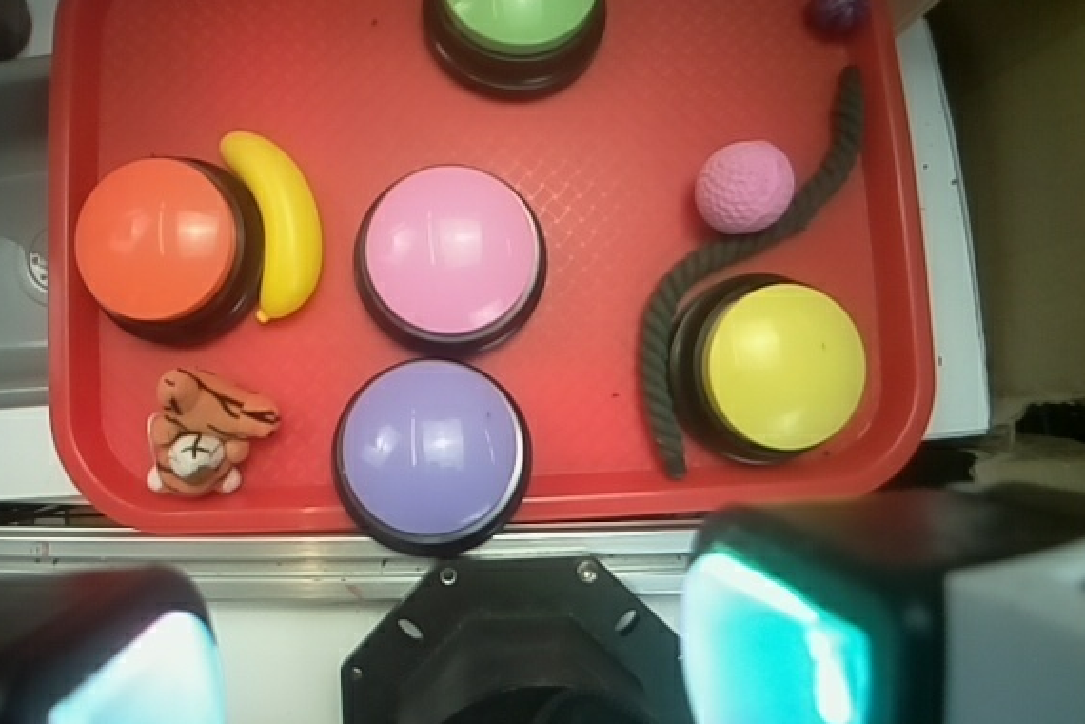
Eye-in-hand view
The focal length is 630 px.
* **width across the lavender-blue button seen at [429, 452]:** 0.078 metres
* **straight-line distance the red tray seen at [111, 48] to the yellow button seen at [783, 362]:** 0.349 metres
